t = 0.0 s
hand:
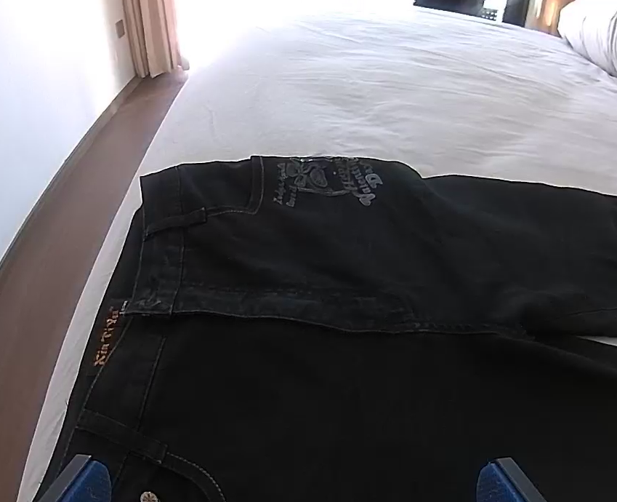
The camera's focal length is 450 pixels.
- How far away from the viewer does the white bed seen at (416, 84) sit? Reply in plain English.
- The depth is 63.5 cm.
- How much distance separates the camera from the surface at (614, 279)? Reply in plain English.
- It's about 30.5 cm away.
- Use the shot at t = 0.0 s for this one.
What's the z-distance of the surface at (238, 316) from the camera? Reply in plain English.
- I'd estimate 23.1 cm.
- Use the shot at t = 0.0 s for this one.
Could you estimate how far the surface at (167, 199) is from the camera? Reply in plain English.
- Roughly 30.0 cm from the viewpoint.
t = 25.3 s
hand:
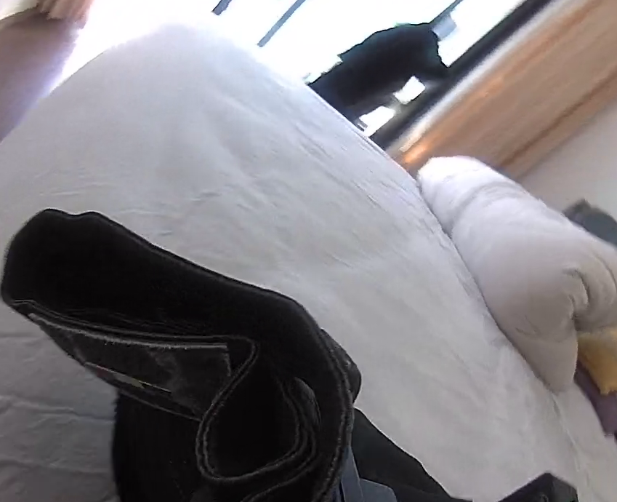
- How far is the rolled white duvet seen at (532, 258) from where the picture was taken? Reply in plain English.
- 123.0 cm.
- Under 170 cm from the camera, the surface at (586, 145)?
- No.
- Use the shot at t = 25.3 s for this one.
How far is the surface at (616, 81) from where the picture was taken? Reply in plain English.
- The depth is 245.3 cm.
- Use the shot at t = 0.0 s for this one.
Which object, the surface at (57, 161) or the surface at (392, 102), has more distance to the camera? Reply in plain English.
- Looks like the surface at (57, 161).
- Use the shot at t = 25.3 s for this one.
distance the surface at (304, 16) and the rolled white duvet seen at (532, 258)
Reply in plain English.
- Around 193.8 cm, point to point.
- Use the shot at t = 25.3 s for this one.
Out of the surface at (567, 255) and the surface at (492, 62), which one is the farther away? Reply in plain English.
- The surface at (492, 62) is farther.
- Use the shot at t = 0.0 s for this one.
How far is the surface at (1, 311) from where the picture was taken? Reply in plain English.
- The camera is 101.1 cm from the surface at (1, 311).
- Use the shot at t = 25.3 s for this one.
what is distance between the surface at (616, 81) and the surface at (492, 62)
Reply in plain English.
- Looks like 101.3 cm.
